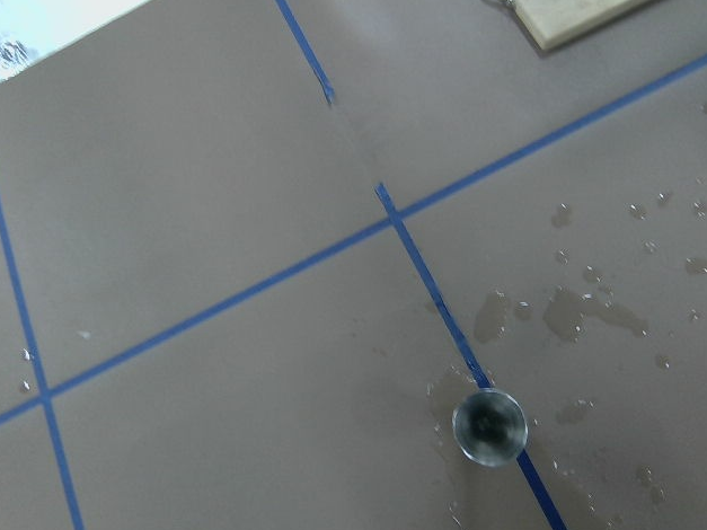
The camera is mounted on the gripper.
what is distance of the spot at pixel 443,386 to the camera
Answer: 18.4 inches.
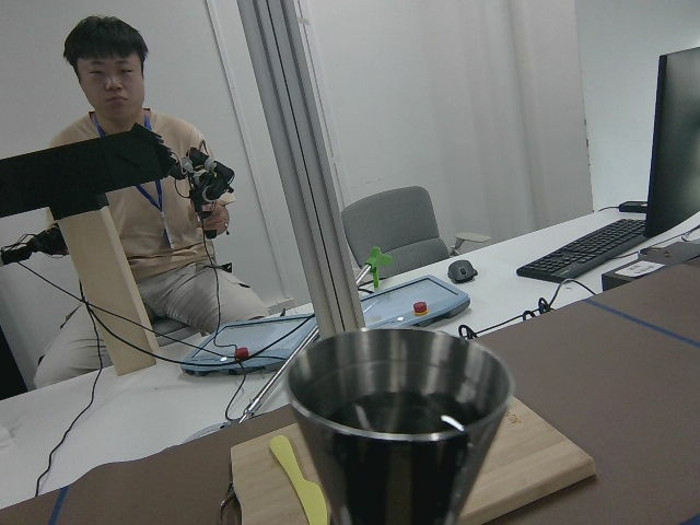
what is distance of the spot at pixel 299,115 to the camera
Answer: 24.2 inches.
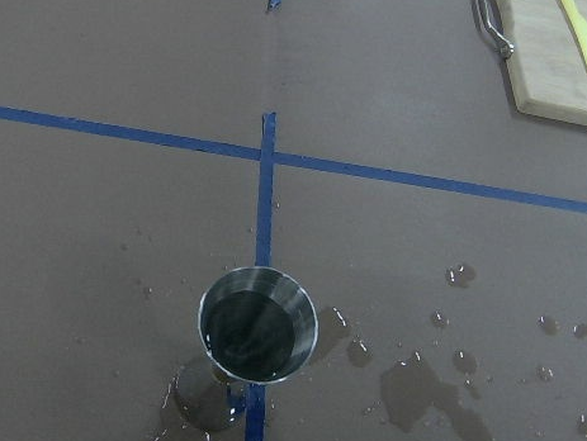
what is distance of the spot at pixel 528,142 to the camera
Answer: 19.3 inches.
